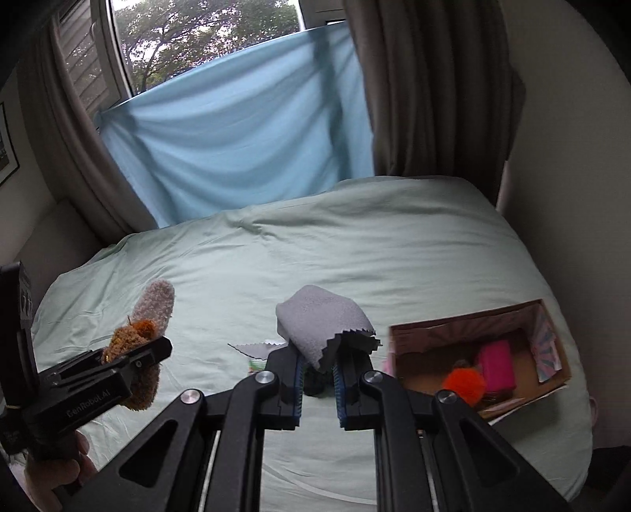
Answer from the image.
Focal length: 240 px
In this image, the depth of the spot at pixel (203, 75) is roughly 65.9 centimeters.
Of the pale green bed sheet at (354, 244) and the orange pom-pom at (463, 386), the camera is farther from the pale green bed sheet.
Between the grey cloth at (321, 321) and the pale green bed sheet at (354, 244), the distance is 54.5 centimeters.
Along the camera's viewing axis, the grey cloth at (321, 321) is 10.2 centimeters out.
From the orange pom-pom at (463, 386) to the blue drape at (236, 138) it is 110.3 centimeters.
